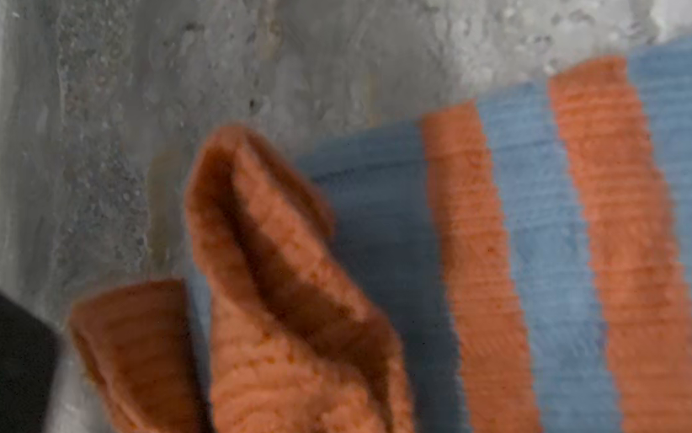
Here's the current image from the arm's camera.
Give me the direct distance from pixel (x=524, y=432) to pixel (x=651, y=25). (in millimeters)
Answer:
61 millimeters
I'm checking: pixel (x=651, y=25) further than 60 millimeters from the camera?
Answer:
Yes
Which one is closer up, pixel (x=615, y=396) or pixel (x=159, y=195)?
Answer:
Pixel (x=615, y=396)
